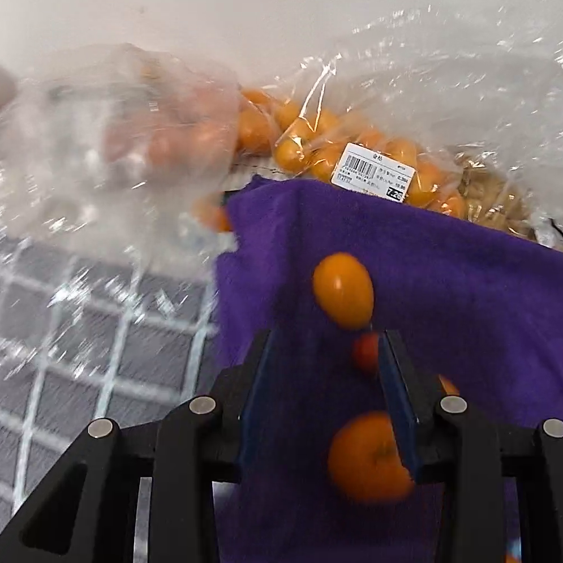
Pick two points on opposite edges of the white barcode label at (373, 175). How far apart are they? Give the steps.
Physical size ≈ 5.6 cm
Opposite edges: (338, 161), (407, 188)
Size in pixels = √((407 − 338)² + (188 − 161)²) = 74 px
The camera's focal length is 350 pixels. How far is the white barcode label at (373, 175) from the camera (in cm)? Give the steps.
Depth = focal length × physical size / size in pixels = 350 × 5.6 / 74 = 26.5 cm
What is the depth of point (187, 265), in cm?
18.4
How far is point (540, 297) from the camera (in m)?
0.254
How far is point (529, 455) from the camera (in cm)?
6.1
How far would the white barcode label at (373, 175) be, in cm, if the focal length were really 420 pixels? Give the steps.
Depth = focal length × physical size / size in pixels = 420 × 5.6 / 74 = 31.8 cm
